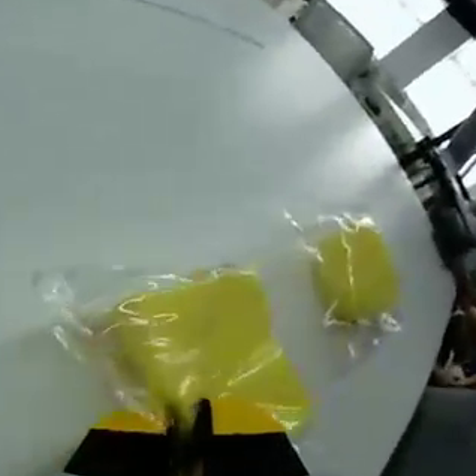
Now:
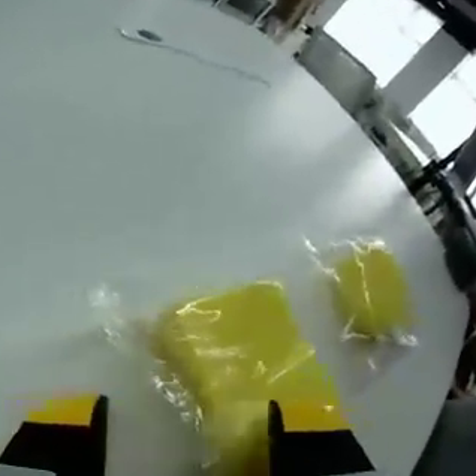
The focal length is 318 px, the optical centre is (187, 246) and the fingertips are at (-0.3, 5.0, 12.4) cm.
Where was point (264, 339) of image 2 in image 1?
[229, 335]
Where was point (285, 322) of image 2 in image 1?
[258, 312]
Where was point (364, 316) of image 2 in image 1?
[346, 301]
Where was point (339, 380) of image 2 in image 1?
[316, 368]
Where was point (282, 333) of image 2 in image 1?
[252, 326]
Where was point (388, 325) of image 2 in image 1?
[371, 310]
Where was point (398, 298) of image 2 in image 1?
[384, 282]
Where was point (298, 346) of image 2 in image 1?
[265, 346]
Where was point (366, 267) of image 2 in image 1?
[353, 249]
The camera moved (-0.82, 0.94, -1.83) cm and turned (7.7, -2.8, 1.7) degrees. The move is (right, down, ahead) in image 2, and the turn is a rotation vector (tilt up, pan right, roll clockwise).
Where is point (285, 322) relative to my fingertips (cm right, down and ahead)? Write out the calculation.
Same point in image 1: (258, 312)
Lens distortion: small
With the camera's turn undone = (258, 312) rotated by (-7.7, 2.8, -1.7) degrees = (280, 357)
Parallax in y = 357 − 322 = 35 px
Pixels from centre = 357 − 246 = 111 px
Depth = (focal length × move down − pixels from centre × move ahead) / parallax = (318 × 0.94 − 111 × (-1.83)) / 35 = (298.92 − (-203.13)) / 35 = 502.05 / 35 = 14.3 cm
Right of the camera ≈ 4.6 cm
Down from the camera ≈ 3.6 cm
From the fingertips = (right, down, depth) − fingertips = (4.6, 3.6, 14.3) − (-0.3, 5.0, 12.4) = (4.9, -1.4, 1.9) cm
Between the fingers? no
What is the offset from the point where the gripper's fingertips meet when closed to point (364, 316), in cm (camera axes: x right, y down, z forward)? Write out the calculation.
Same point in image 1: (346, 301)
Lens distortion: too large to triangulate
Depth ≈ 22.2 cm
Right of the camera ≈ 14.2 cm
Down from the camera ≈ 5.6 cm
From the fingertips = (right, down, depth) − fingertips = (14.2, 5.6, 22.2) − (-0.3, 5.0, 12.4) = (14.5, 0.6, 9.8) cm
Between the fingers? no
